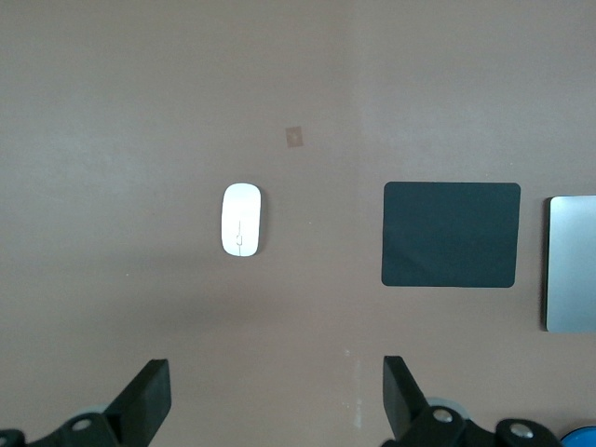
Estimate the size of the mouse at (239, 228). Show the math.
True span ≈ 11.3 cm
Edges: (238, 255), (242, 183)
Apparent span = √((242 − 238)² + (255 − 183)²) = 72 px
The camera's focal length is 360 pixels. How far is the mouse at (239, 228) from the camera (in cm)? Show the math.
Distance = focal length × true span ÷ apparent span = 360 × 11.3 ÷ 72 = 56.5 cm
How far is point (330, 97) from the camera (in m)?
0.54
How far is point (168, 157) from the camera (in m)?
0.56
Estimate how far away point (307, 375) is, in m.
0.59
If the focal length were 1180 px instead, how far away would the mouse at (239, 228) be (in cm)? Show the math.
Distance = focal length × true span ÷ apparent span = 1180 × 11.3 ÷ 72 = 185.2 cm
